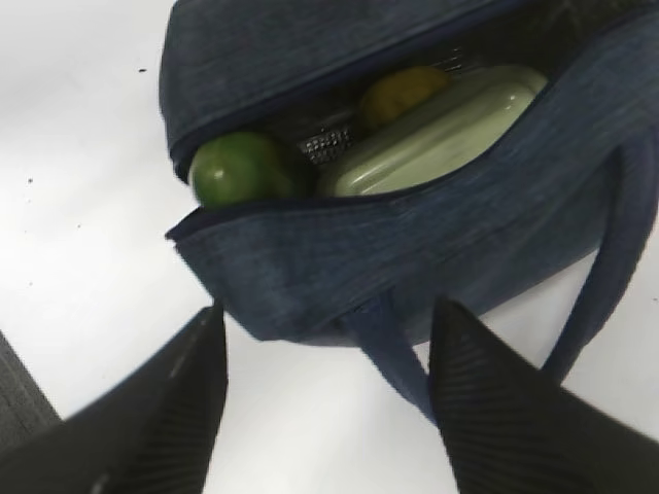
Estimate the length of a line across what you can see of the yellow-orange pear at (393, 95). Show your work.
Real span ≈ 5.8 cm
Edge pixels: (361, 116), (437, 69)
Apparent span = √((437 - 361)² + (116 - 69)²) = 89 px
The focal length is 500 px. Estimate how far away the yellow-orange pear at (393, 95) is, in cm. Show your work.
Distance = focal length · real span / apparent span = 500 · 5.8 / 89 = 32.6 cm
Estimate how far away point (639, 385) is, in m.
0.28
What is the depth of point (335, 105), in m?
0.36
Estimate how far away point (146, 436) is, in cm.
7.3
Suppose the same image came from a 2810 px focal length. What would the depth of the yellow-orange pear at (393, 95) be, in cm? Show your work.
Distance = focal length · real span / apparent span = 2810 · 5.8 / 89 = 183.1 cm
